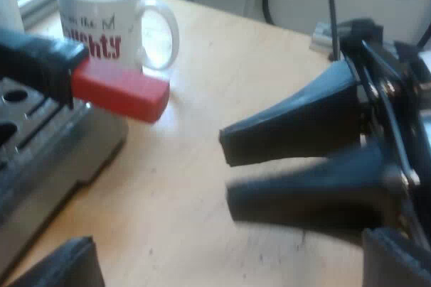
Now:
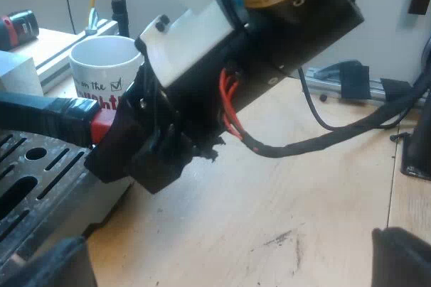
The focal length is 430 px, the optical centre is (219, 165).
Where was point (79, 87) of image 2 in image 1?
[65, 22]
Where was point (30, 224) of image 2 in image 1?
[9, 178]
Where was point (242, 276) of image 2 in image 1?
[244, 248]
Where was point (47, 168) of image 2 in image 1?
[28, 113]
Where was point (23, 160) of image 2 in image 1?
[0, 103]
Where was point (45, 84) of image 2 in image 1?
[24, 16]
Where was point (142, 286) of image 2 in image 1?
[134, 253]
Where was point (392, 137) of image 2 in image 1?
hidden
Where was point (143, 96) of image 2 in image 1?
moved
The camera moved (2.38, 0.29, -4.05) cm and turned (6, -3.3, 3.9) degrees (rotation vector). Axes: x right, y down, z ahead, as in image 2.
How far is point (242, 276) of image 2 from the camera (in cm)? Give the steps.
Match in image 1: (244, 248)
Lens distortion: small
With the camera's turn undone = (244, 248) rotated by (-6, 3.3, -3.9) degrees = (277, 294)
Disparity in x = 277 - 242 = 35 px
Pixels from centre = 277 - 219 = 58 px
Depth = (focal length · move right - pixels from centre · move ahead) / disparity = (430 · 2.38 - 58 · (-4.05)) / 35 = (1023.4 - (-234.9)) / 35 = 1258.3 / 35 = 36.0 cm
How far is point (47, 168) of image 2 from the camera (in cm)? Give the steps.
Match in image 1: (28, 113)
Lens distortion: small
With the camera's turn undone = (28, 113) rotated by (-6, 3.3, -3.9) degrees = (56, 171)
Disparity in x = 56 - 47 = 9 px, too small to triangulate
Depth by eye ≈ 38.6 cm
